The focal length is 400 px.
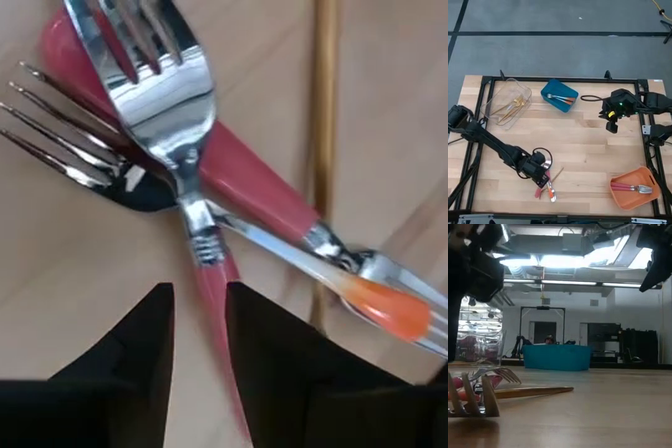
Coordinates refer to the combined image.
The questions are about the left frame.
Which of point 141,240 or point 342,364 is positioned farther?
point 141,240

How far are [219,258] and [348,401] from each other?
81mm

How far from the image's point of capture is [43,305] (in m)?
0.114

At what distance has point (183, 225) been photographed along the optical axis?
132 millimetres

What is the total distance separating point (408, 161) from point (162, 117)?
0.388ft

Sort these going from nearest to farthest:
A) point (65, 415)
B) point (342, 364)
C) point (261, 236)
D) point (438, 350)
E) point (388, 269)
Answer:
1. point (65, 415)
2. point (342, 364)
3. point (261, 236)
4. point (388, 269)
5. point (438, 350)

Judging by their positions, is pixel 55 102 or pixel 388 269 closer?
pixel 55 102

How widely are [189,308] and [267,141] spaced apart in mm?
63

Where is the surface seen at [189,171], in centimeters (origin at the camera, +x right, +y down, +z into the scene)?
(-1.0, -1.5, 11.3)

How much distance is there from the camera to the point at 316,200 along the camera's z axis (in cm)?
15.8

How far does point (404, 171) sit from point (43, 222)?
0.472ft

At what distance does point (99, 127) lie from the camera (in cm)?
10.9

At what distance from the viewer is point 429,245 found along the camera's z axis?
0.655 feet

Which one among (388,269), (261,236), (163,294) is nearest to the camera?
(163,294)

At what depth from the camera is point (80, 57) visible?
9.8cm

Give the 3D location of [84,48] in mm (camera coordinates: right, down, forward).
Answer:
(-35, -44, 97)

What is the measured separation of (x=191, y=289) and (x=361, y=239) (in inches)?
3.08

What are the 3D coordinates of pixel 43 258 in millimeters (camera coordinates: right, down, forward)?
(-52, 10, 111)

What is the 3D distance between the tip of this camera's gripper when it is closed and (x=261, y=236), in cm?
3.8

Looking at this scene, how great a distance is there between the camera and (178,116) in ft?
0.343

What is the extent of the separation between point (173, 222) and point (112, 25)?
0.196ft

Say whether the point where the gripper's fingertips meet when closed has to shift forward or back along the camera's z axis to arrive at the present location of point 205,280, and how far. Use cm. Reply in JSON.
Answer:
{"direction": "forward", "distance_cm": 2.3}

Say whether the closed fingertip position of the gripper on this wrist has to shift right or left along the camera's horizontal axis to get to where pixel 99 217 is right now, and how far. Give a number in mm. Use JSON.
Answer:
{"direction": "left", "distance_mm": 30}

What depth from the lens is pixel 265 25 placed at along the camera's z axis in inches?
5.13

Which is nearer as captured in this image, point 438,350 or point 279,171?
point 279,171

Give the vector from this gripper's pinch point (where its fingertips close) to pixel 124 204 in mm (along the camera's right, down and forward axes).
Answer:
(-23, -26, 8)

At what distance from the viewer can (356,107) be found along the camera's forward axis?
158 mm
